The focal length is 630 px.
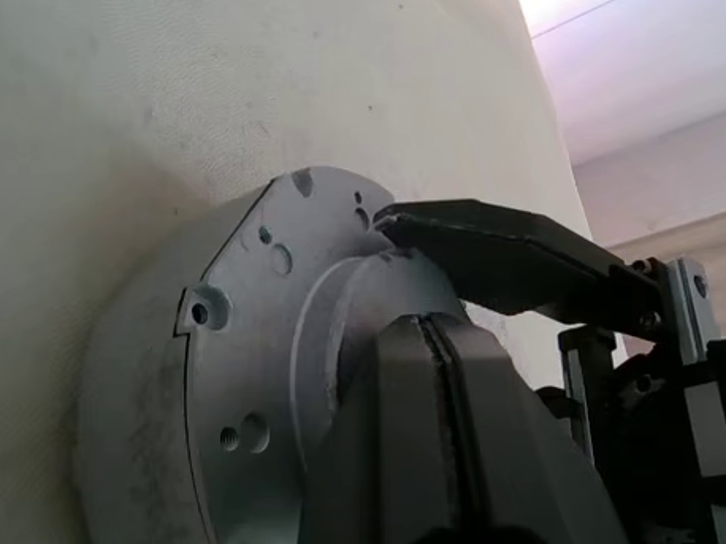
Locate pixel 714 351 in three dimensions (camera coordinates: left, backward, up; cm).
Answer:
(-7.9, -14.0, -1.8)

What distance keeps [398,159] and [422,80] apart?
6.6 centimetres

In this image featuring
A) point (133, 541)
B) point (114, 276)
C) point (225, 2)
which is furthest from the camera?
point (225, 2)

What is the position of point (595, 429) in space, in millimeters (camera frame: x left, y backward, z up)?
(-59, -158, -40)

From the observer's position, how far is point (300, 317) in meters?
0.109

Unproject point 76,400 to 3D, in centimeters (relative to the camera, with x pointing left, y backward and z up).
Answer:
(4.5, -9.7, -2.0)

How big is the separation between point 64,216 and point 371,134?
0.135 metres

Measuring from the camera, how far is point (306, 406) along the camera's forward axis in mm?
101

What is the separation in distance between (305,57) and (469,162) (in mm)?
135

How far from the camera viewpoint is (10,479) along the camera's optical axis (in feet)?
0.280

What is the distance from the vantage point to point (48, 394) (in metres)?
0.093

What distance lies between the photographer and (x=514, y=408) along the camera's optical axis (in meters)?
0.071

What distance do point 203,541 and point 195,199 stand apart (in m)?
0.074

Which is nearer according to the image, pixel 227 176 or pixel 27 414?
pixel 27 414

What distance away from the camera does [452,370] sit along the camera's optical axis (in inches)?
3.09

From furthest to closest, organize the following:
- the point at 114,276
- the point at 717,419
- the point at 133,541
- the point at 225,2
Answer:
the point at 225,2 > the point at 717,419 > the point at 114,276 > the point at 133,541

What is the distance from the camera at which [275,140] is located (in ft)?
0.548

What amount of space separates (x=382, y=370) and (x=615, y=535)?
0.103 feet

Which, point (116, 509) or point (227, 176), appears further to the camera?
point (227, 176)

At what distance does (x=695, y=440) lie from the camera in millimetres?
136

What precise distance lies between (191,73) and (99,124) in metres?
0.035

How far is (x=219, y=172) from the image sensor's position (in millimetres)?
144

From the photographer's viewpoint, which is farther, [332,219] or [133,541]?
[332,219]
